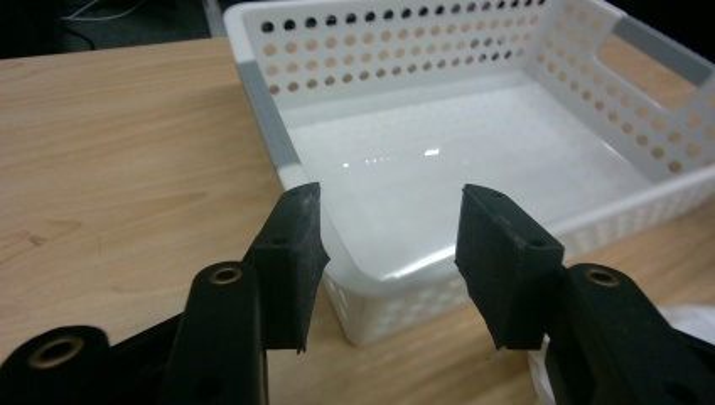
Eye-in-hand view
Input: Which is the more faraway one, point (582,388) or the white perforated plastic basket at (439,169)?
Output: the white perforated plastic basket at (439,169)
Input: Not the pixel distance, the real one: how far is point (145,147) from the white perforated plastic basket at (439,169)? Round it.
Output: around 0.21 meters
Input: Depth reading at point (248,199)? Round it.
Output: around 0.24 meters
